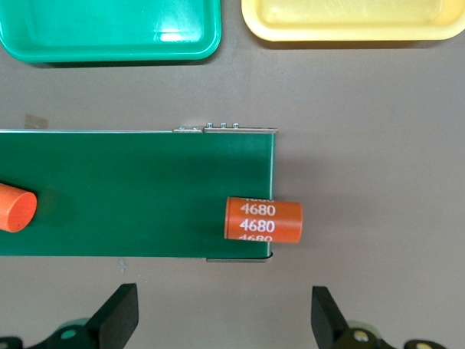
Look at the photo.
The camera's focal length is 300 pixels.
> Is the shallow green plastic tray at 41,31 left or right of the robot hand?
left
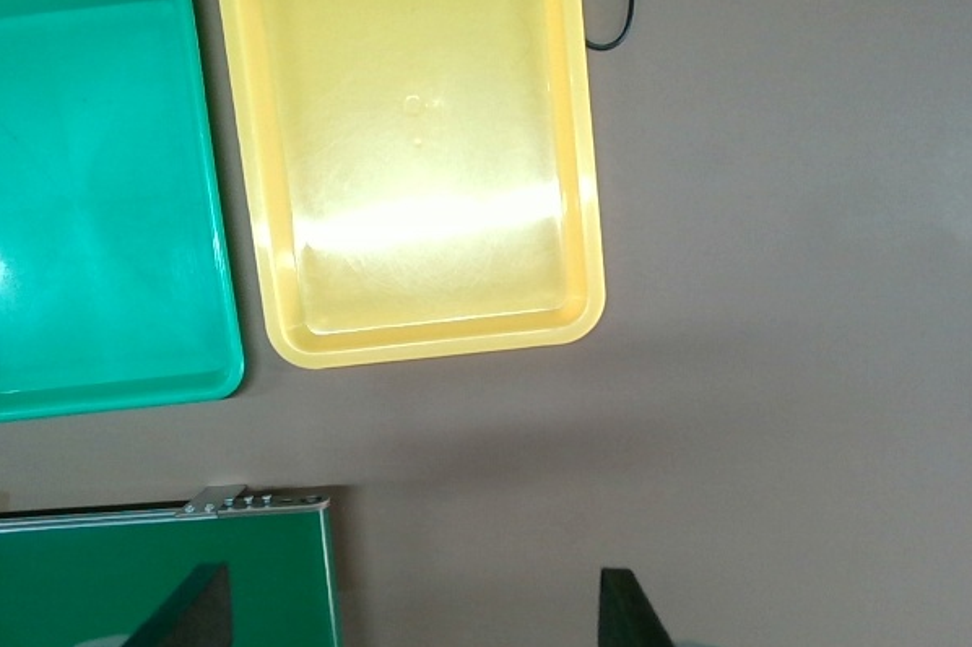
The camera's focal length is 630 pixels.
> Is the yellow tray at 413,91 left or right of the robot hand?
left
